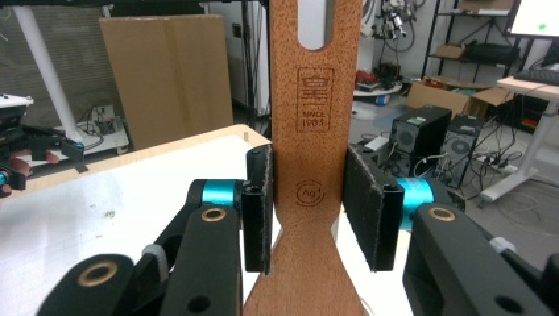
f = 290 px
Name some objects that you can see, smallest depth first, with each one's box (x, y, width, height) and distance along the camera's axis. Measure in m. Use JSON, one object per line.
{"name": "white desk", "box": [0, 125, 411, 191], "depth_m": 0.540}
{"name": "black computer tower", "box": [434, 115, 50, 73], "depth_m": 1.544}
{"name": "black computer tower", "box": [386, 105, 66, 71], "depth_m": 1.570}
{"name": "white desk", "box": [480, 78, 79, 123], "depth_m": 1.574}
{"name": "large cardboard box", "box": [100, 16, 133, 133], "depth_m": 1.908}
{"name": "open cardboard box", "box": [406, 76, 108, 42], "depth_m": 2.365}

